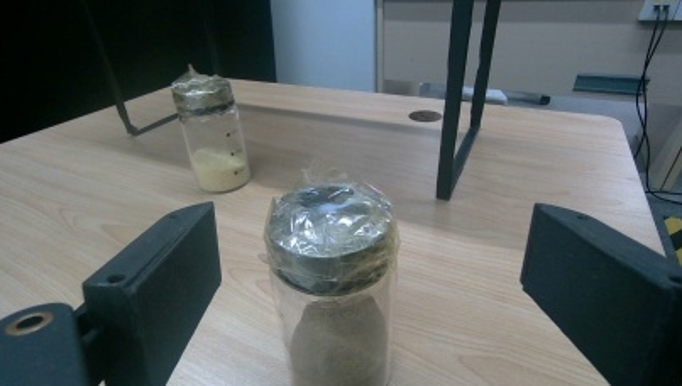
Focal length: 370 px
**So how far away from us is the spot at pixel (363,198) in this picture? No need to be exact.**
7 inches

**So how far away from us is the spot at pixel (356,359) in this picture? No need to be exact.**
8 inches

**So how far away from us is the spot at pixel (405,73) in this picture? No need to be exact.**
72 inches

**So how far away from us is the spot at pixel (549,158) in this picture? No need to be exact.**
20 inches

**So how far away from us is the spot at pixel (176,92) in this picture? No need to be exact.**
17 inches

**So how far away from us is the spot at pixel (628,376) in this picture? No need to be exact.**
3 inches

